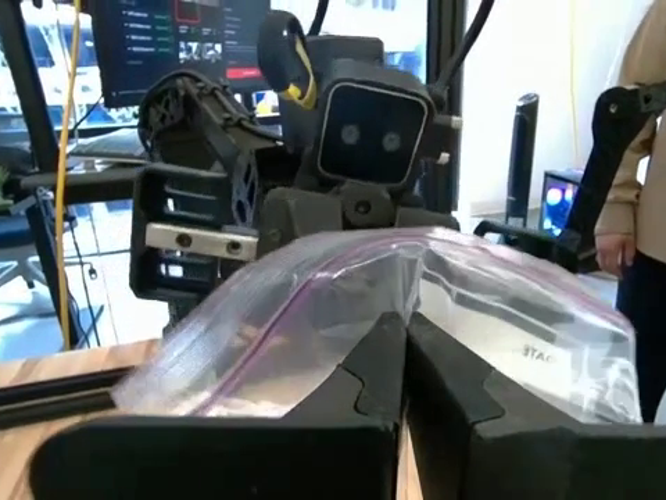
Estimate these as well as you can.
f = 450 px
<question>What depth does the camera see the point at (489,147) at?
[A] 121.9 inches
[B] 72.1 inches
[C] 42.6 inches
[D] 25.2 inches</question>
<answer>[A]</answer>
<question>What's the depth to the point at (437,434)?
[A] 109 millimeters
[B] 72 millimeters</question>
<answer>[B]</answer>
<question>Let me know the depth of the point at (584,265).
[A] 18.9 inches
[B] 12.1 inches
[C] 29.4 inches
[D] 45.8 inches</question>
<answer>[C]</answer>
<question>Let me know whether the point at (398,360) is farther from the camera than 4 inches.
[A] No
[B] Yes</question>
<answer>[A]</answer>
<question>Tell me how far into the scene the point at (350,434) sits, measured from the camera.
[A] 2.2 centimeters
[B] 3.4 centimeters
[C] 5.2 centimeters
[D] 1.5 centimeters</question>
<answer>[B]</answer>
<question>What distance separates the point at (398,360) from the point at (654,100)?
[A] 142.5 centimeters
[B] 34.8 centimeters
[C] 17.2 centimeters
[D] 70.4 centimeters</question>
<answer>[D]</answer>
